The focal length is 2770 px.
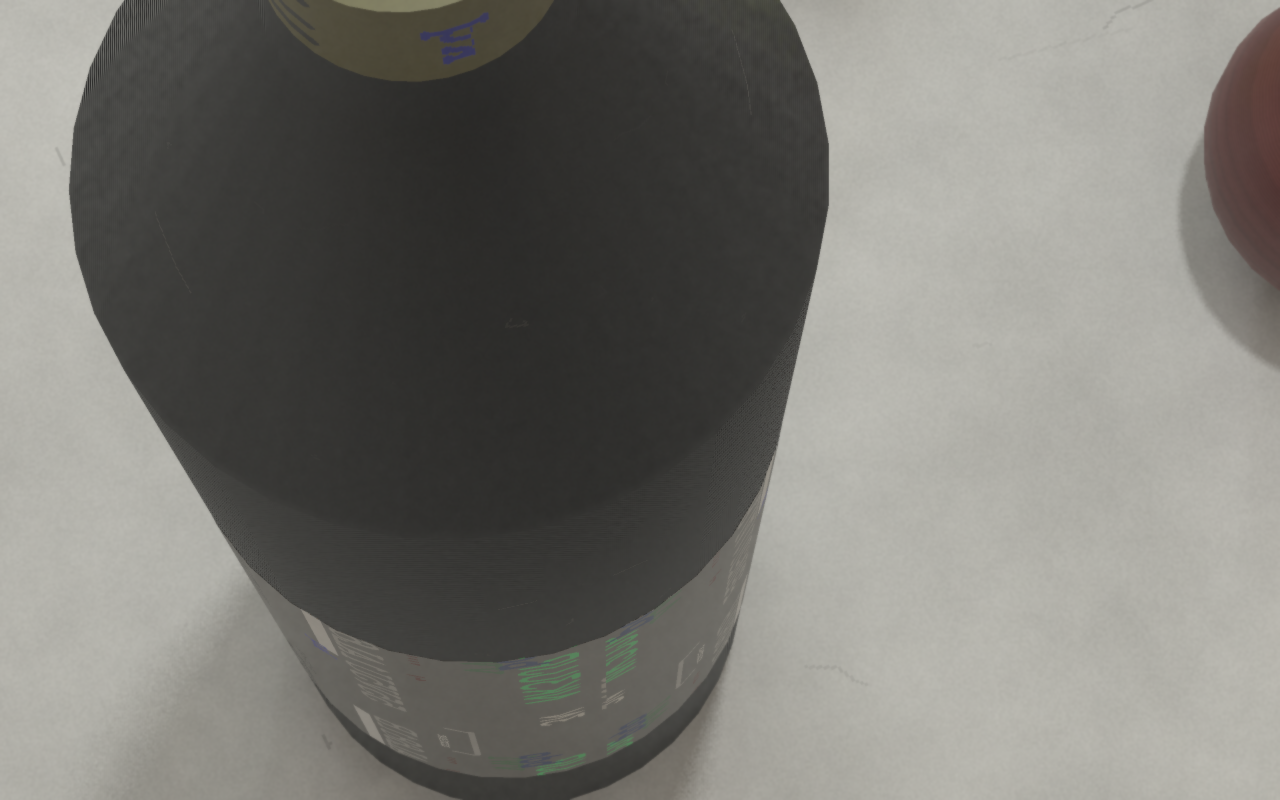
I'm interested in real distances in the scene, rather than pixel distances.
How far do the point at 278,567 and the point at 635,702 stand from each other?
0.109m

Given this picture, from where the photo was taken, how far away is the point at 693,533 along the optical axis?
14.08 inches

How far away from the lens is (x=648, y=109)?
0.927 ft

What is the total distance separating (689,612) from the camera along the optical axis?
41.1cm

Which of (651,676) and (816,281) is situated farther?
(816,281)

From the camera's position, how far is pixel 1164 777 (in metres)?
0.536

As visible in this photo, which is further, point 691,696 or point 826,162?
point 691,696

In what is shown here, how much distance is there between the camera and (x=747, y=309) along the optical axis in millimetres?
308

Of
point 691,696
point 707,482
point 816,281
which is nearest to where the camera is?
point 707,482

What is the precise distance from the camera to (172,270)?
0.298 meters

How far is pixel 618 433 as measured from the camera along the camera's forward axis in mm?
304

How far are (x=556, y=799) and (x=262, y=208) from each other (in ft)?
0.879

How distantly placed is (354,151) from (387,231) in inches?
0.40

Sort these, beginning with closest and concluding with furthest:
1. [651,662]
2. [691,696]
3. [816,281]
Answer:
1. [651,662]
2. [691,696]
3. [816,281]

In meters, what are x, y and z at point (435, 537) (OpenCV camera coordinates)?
(-0.023, 0.015, 0.310)

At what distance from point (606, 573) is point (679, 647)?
0.090 metres

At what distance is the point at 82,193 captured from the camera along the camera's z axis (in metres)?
0.315

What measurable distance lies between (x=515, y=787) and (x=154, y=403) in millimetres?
210

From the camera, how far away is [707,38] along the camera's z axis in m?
0.296

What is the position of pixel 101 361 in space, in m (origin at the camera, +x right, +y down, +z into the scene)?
(-0.108, -0.008, 0.556)

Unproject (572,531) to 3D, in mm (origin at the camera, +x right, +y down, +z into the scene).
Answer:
(-8, 15, 317)

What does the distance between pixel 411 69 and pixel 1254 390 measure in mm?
337

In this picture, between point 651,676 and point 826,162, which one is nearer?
point 826,162
